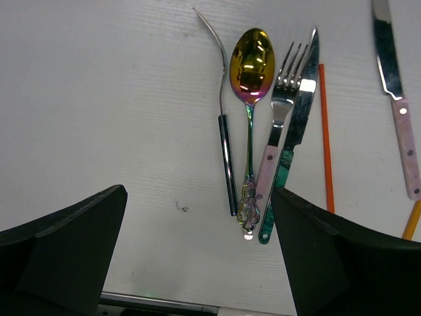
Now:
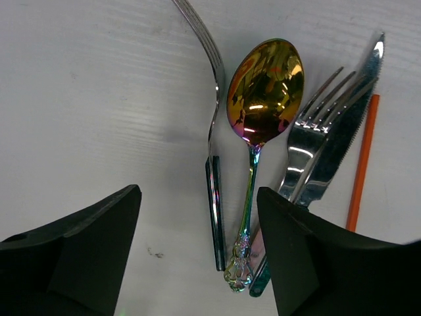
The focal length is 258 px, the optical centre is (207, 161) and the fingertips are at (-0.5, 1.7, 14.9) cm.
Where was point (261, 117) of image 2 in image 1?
[251, 78]
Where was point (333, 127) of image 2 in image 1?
[299, 85]
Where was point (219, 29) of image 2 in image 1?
[220, 29]
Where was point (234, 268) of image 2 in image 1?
[244, 210]
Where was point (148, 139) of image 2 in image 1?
[179, 104]
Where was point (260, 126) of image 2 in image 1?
[251, 85]
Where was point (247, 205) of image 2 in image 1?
[249, 149]
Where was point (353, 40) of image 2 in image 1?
[300, 32]
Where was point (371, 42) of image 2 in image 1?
[311, 32]
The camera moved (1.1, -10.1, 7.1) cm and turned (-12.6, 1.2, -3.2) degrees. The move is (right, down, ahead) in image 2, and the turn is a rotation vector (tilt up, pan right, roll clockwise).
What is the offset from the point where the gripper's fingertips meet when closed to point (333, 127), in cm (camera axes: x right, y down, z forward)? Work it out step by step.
Match in image 1: (299, 85)
Lens distortion: small
With the camera's turn undone = (299, 85) rotated by (12.6, -1.2, 3.2) degrees = (307, 25)
Shift in y = 25 - 127 = -102 px
Pixels from centre = 25 - 161 = -136 px
Depth = (focal length · move down - pixels from centre · move ahead) / shift = (258 · (-10.1) - (-136) · 7.1) / (-102) = (-2605.8 - (-965.6)) / (-102) = -1640.2 / (-102) = 16.1 cm
Right of the camera = (x - centre x) · depth / focal length = (333 - 207) · 16.1 / 258 = 7.9 cm
Down from the camera = (y - centre y) · depth / focal length = (127 - 161) · 16.1 / 258 = -2.1 cm
Offset = (right, down, depth) - fingertips = (7.9, -2.1, 16.1) - (-0.5, 1.7, 14.9) = (8.4, -3.8, 1.2) cm
Between the fingers? no
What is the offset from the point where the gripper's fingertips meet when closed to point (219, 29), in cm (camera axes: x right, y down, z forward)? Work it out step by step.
Match in image 1: (220, 29)
Lens distortion: small
With the camera's turn undone = (220, 29) rotated by (12.6, -1.2, 3.2) degrees = (226, -52)
Shift in y = -52 - 29 = -81 px
Pixels from centre = -52 - 161 = -213 px
Depth = (focal length · move down - pixels from centre · move ahead) / shift = (258 · (-10.1) - (-213) · 7.1) / (-81) = (-2605.8 - (-1512.3)) / (-81) = -1093.5 / (-81) = 13.5 cm
Right of the camera = (x - centre x) · depth / focal length = (219 - 207) · 13.5 / 258 = 0.6 cm
Down from the camera = (y - centre y) · depth / focal length = (29 - 161) · 13.5 / 258 = -6.9 cm
Offset = (right, down, depth) - fingertips = (0.6, -6.9, 13.5) - (-0.5, 1.7, 14.9) = (1.1, -8.6, -1.4) cm
Between the fingers? no
